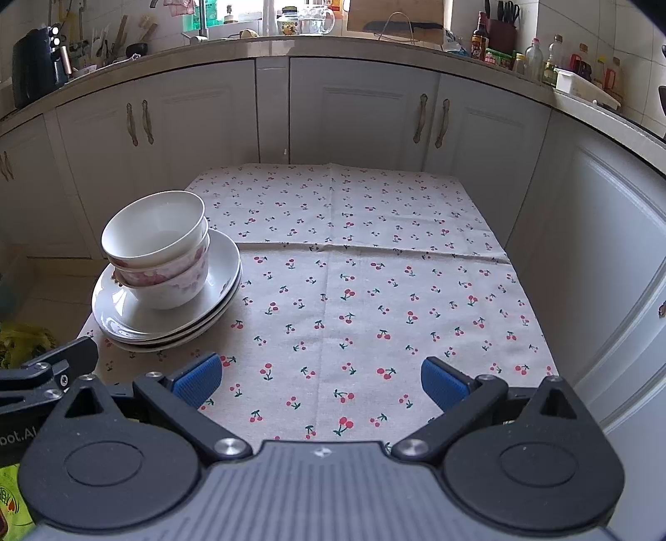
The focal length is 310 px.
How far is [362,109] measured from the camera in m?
0.71

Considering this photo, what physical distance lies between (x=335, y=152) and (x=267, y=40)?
14.44 inches

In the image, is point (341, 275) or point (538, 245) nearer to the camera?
point (341, 275)

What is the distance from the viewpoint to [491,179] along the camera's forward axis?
0.81m

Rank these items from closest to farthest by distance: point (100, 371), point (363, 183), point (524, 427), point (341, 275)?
point (524, 427), point (100, 371), point (341, 275), point (363, 183)

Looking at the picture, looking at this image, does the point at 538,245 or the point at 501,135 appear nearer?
the point at 501,135

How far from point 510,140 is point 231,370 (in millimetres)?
920

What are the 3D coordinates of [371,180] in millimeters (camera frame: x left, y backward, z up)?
(-96, -582, 207)

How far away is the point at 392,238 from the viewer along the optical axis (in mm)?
440

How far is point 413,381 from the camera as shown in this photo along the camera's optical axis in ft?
0.90

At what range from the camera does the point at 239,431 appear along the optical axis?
0.24 meters

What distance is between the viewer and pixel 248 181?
57.0cm

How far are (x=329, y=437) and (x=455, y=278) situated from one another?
0.26 meters

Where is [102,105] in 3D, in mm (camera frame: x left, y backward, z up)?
(684, -660, 560)

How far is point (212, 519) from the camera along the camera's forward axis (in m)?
0.03

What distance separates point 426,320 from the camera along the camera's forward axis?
1.078 feet

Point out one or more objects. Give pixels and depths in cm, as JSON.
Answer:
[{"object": "cherry-print tablecloth", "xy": [375, 266], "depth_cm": 39.3}]

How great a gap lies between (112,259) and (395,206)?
1.424 feet
